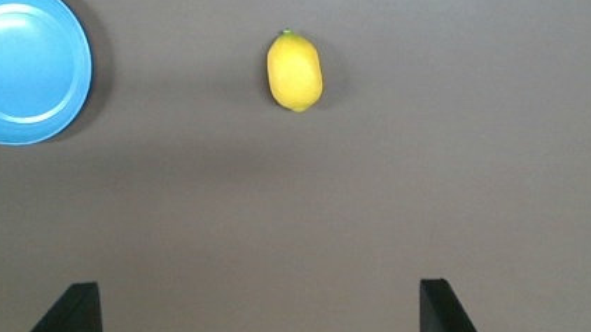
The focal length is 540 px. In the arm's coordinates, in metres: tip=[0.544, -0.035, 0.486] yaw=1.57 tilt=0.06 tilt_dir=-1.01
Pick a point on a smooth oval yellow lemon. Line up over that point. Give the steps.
Smooth oval yellow lemon: pixel (291, 59)
Where the gripper would land: (303, 87)
Offset right in the picture ≈ -0.012 m
Offset up in the picture ≈ 0.030 m
Picture right, in the arm's axes = (cos(yaw), sin(yaw)) = (cos(1.57), sin(1.57)) = (0.001, 1.000)
Picture up, in the arm's axes = (-sin(yaw), cos(yaw)) = (-1.000, 0.001)
Move = offset right * picture right + offset up * picture up = -0.012 * (0.001, 1.000) + 0.030 * (-1.000, 0.001) = (-0.030, -0.012) m
Goal = tip + move = (0.544, -0.035) + (-0.030, -0.012) = (0.514, -0.047) m
Distance to move = sqrt((-0.030)^2 + (-0.012)^2) = 0.032 m
Lined up already (within 0.02 m)? 0.032 >= 0.02, so no
